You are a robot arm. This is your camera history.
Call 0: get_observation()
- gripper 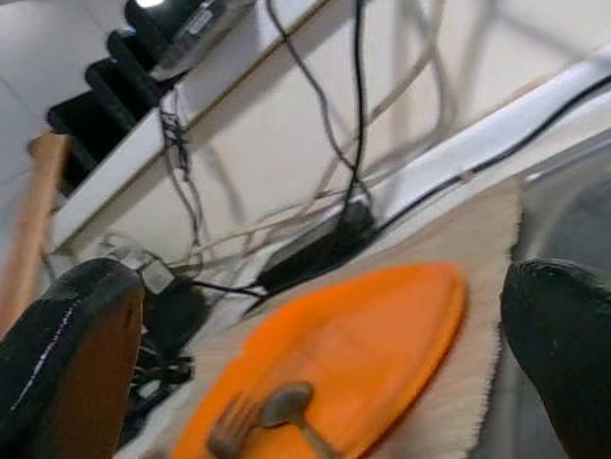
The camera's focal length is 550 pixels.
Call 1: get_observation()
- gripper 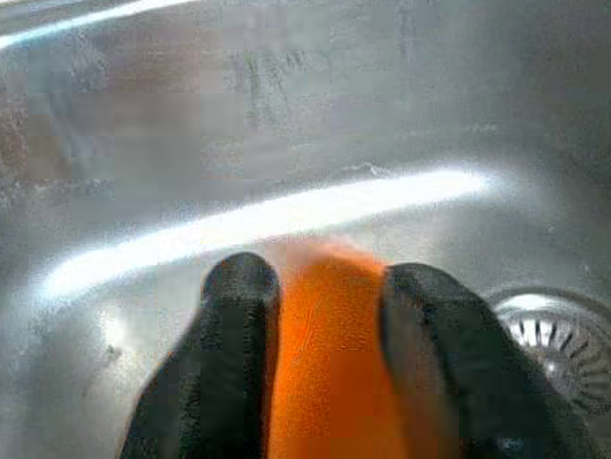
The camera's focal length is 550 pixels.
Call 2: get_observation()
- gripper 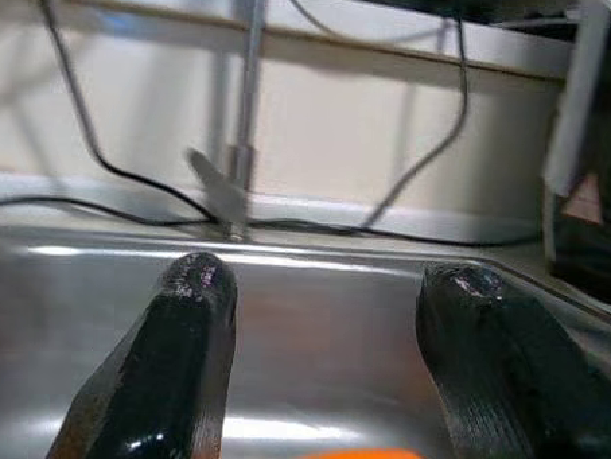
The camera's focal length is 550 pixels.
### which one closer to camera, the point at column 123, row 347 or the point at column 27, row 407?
point at column 123, row 347

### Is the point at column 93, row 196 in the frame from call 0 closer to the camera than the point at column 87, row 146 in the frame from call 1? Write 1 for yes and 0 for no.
0

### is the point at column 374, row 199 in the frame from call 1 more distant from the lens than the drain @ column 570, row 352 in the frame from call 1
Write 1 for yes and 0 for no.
1

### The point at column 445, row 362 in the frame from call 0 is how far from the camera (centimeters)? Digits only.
25.9

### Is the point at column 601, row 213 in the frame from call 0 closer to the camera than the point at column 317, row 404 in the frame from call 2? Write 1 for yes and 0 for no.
1

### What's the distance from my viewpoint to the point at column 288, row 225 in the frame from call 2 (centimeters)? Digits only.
58.0

